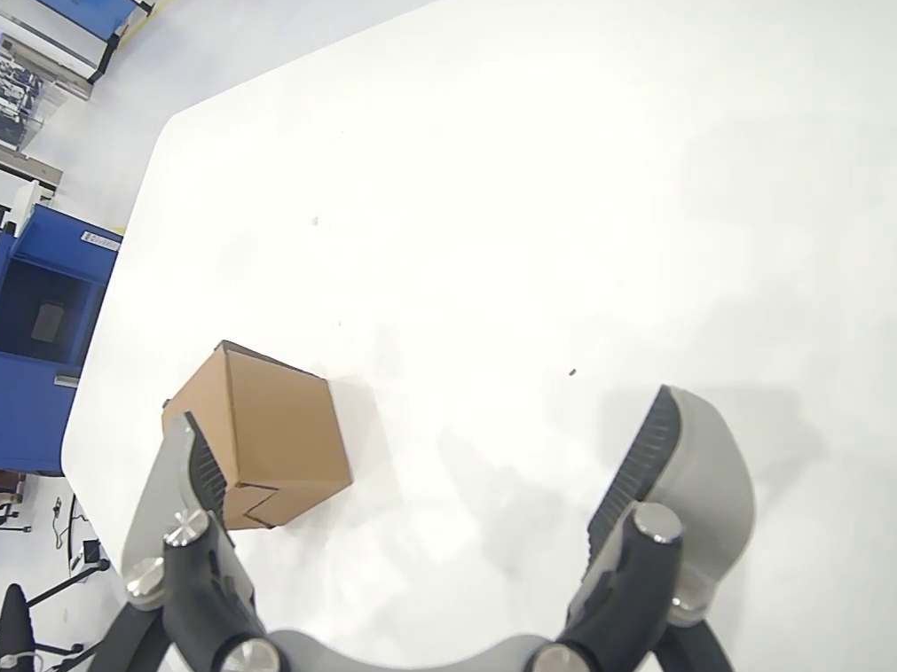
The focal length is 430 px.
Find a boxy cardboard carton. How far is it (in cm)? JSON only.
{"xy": [275, 437], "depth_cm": 24.3}
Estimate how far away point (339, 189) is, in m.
0.344
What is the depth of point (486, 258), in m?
0.246
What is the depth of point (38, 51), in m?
3.978
